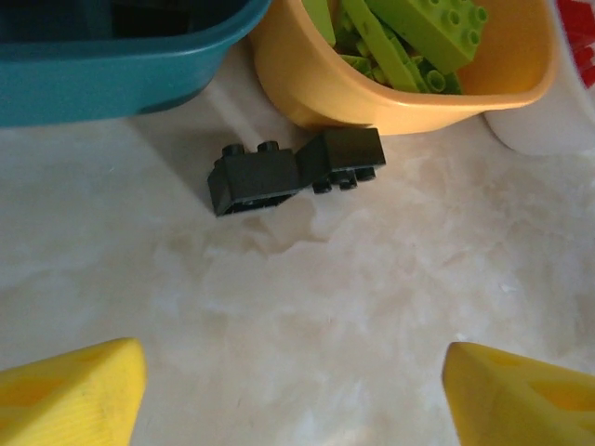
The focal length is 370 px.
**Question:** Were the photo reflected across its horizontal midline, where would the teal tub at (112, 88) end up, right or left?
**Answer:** left

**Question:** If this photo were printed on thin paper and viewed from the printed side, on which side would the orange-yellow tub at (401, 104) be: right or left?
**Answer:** right

